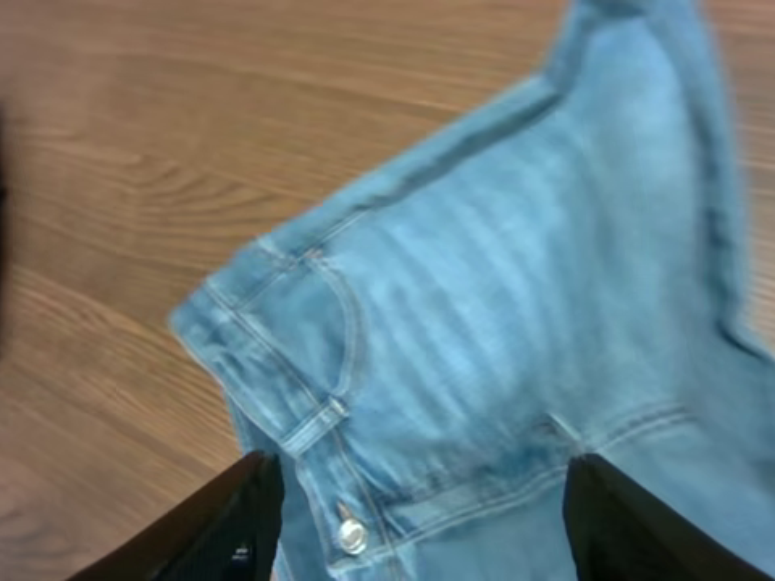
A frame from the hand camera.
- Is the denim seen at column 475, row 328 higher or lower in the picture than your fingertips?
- higher
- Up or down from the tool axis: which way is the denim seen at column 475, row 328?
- down
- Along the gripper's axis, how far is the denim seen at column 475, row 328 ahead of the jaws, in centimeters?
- ~20.7cm
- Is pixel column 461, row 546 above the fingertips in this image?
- no
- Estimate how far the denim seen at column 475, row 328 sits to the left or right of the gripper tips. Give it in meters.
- right 0.031m
